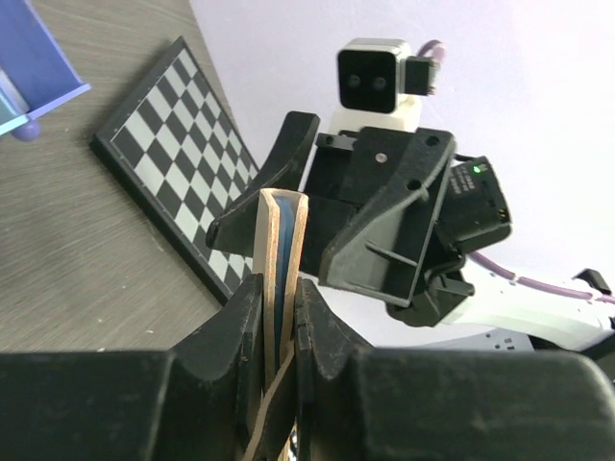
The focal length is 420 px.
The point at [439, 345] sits 34.2 inches from the camera.
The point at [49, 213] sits 12.6 inches from the camera.
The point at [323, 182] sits 11.0 inches from the camera.
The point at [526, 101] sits 28.2 inches from the camera.
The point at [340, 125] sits 11.5 inches from the camera.
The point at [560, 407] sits 1.3 inches from the camera.
